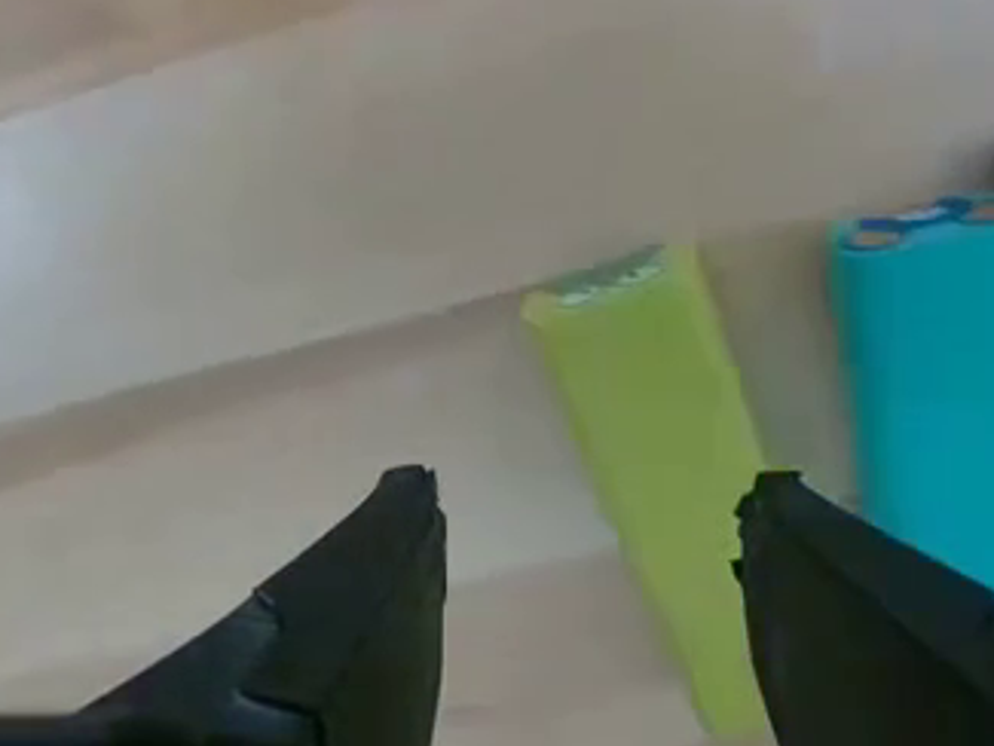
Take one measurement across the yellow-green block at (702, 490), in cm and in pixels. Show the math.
True size: about 2.3 cm
Edges: (617, 526), (764, 465)
Size in the image = sqrt((764 - 617)^2 + (526 - 465)^2) = 159 px
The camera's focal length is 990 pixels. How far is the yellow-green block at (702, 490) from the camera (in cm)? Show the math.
Depth = focal length * true size / size in the image = 990 * 2.3 / 159 = 14.3 cm
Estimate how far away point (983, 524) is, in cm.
14.0
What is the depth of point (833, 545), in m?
0.09
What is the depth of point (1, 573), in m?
0.17
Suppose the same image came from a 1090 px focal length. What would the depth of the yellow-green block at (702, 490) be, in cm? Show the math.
Depth = focal length * true size / size in the image = 1090 * 2.3 / 159 = 15.8 cm
